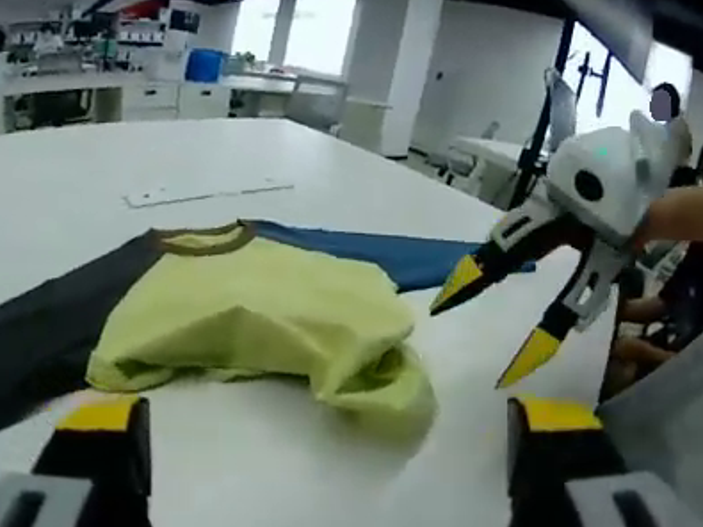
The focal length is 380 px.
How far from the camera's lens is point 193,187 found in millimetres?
561

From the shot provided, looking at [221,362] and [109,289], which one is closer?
[221,362]

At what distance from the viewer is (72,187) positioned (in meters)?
0.460

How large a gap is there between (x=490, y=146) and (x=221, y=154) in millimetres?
2119

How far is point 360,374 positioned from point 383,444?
54 millimetres

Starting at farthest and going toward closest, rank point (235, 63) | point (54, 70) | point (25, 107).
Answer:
point (235, 63) → point (54, 70) → point (25, 107)

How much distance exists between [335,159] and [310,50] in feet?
19.543

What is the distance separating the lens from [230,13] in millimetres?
5974

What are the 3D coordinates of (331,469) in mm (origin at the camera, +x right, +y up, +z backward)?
(-11, -135, -219)

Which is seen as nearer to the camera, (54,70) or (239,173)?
(239,173)

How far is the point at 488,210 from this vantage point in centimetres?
83.8

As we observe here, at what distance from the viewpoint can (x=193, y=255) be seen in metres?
0.383

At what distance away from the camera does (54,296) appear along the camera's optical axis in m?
0.266

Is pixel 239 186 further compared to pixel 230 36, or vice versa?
pixel 230 36

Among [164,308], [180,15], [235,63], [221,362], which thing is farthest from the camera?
[235,63]

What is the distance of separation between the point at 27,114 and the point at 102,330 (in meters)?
3.186

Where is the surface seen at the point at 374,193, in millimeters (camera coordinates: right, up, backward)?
(47, 140, -740)

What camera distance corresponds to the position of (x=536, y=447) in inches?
3.30

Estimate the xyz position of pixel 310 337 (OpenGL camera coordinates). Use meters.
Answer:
(-0.028, -0.051, -0.257)

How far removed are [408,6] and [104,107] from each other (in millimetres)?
3652

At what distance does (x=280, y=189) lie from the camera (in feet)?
2.096

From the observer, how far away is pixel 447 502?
0.210 metres

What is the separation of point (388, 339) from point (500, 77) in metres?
5.435
